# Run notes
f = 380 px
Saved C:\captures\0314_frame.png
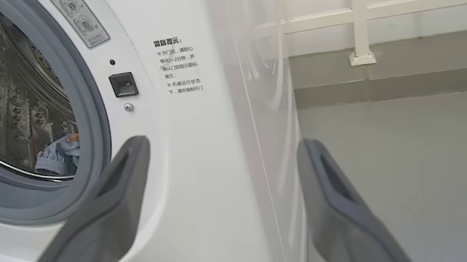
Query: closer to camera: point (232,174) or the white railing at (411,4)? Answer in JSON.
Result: {"result": "point (232,174)"}
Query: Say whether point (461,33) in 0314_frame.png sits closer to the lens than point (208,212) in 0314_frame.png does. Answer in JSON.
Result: {"result": false}
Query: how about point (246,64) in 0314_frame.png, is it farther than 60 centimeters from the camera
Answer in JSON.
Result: {"result": false}
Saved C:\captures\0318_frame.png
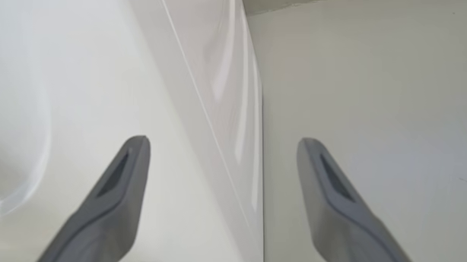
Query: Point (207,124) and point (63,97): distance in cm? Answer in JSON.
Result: {"result_cm": 10.5}
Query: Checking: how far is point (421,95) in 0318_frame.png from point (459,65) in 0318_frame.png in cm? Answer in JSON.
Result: {"result_cm": 8.3}
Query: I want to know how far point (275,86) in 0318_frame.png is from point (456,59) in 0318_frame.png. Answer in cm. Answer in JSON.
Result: {"result_cm": 27.7}
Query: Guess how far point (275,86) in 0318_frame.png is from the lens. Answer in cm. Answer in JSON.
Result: {"result_cm": 63.7}
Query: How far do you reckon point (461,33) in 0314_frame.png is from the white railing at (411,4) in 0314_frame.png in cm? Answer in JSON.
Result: {"result_cm": 18.8}
